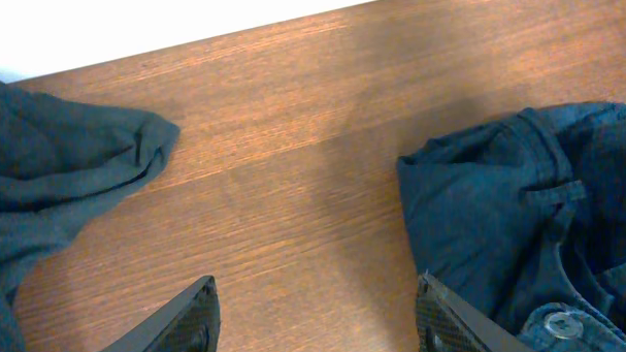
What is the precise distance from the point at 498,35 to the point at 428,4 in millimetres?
92

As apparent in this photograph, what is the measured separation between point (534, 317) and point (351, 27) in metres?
0.325

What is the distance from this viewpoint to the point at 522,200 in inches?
9.31

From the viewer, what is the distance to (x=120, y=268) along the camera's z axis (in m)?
0.298

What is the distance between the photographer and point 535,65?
0.388 m

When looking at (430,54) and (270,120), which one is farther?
(430,54)

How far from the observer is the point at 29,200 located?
0.825 ft

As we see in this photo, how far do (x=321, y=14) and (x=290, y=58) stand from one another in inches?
2.67

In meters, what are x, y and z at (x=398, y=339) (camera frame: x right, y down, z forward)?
(0.078, 0.149, 0.304)

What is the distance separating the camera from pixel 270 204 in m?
0.323

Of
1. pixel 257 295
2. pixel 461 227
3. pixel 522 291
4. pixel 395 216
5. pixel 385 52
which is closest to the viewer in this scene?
pixel 522 291

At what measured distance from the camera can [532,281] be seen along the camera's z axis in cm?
20.6

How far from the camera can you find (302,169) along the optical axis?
1.095 feet

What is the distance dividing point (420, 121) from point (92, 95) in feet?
1.103

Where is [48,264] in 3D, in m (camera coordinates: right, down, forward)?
(-0.230, 0.077, 0.293)

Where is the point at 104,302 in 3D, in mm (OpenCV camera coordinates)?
(-180, 109, 290)

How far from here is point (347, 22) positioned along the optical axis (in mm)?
380

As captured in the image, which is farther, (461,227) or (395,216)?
(395,216)

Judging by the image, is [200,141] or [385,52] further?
[385,52]

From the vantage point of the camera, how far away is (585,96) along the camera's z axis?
1.260ft

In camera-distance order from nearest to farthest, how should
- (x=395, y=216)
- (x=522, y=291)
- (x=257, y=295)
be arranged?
(x=522, y=291)
(x=257, y=295)
(x=395, y=216)

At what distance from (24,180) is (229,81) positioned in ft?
0.627
